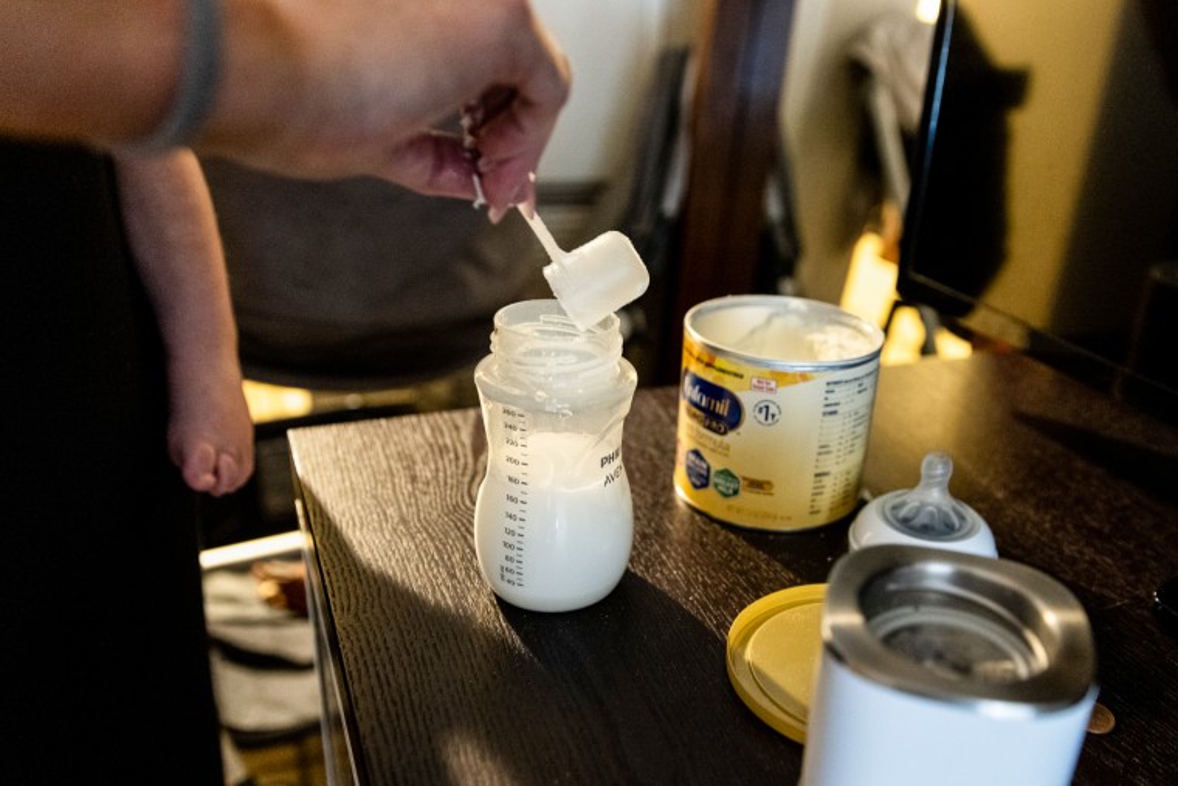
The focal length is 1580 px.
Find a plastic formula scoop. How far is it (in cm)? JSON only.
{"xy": [592, 273], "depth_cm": 69.4}
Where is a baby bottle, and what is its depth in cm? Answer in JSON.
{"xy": [552, 459], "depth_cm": 69.0}
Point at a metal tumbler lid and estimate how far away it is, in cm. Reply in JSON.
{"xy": [958, 630], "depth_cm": 53.9}
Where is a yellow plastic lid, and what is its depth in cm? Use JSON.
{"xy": [778, 656], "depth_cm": 67.8}
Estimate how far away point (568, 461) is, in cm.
69.1
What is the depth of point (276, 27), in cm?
54.6
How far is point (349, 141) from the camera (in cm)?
57.5
